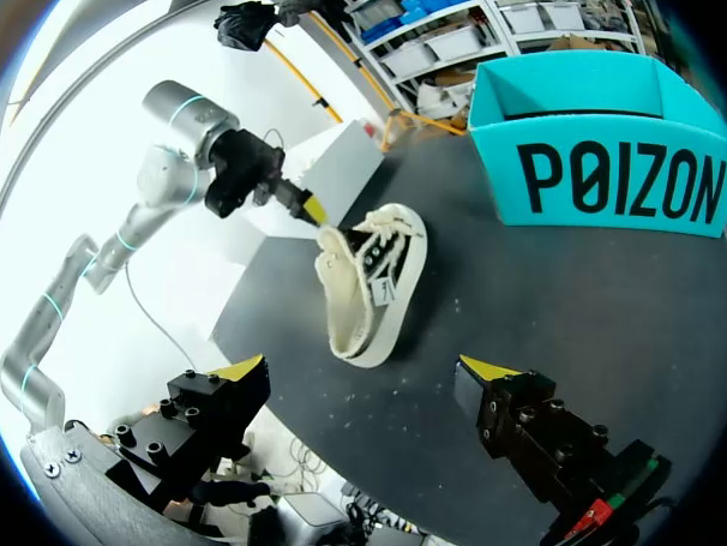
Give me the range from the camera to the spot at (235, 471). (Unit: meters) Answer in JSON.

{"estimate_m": 1.217}

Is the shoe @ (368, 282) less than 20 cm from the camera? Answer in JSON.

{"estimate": false}

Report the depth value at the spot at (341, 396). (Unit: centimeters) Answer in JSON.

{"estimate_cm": 32.2}

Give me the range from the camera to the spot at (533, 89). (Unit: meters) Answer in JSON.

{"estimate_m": 0.297}

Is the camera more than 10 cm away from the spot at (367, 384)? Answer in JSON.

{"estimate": true}

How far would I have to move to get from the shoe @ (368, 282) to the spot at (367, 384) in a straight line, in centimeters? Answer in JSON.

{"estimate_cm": 13.5}

